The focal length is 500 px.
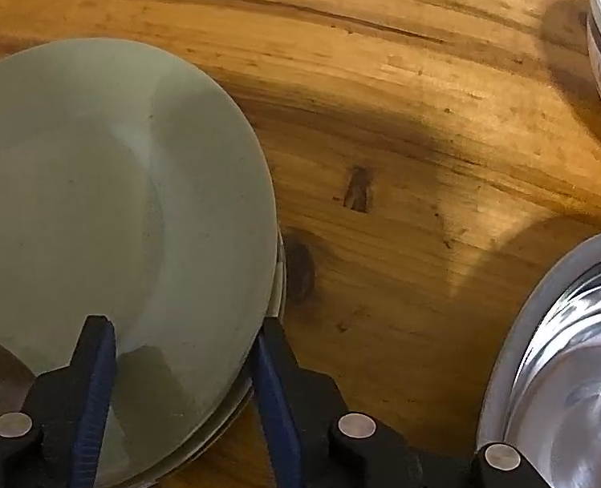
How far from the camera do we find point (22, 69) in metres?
0.149

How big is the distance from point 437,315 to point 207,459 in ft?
0.286

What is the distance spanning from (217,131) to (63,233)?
58mm

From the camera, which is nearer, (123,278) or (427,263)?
(123,278)

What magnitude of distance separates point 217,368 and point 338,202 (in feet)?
0.278

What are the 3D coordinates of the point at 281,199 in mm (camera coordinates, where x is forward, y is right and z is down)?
(180, -7, -16)

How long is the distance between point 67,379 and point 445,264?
0.129 metres

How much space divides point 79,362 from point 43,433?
0.075 ft

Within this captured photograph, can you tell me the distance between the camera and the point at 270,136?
191 mm

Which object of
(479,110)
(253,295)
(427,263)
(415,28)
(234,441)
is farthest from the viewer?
(415,28)

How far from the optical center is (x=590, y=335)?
14.4 centimetres

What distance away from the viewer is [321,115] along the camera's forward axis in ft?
0.643

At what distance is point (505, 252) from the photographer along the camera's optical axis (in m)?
0.172

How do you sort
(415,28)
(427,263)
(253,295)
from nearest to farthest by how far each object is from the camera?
1. (253,295)
2. (427,263)
3. (415,28)

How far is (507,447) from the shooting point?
0.078 m

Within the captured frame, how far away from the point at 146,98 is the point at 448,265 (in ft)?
0.384

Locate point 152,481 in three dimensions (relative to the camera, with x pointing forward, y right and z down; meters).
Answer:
(0.113, -0.035, 0.062)

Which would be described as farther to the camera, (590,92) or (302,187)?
(590,92)

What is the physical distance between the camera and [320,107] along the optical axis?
0.648 feet

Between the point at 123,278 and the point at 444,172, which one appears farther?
the point at 444,172

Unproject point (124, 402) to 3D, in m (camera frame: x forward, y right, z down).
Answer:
(0.116, -0.043, 0.042)

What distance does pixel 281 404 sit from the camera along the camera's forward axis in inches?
3.55

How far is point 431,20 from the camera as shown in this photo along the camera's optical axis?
0.223 meters
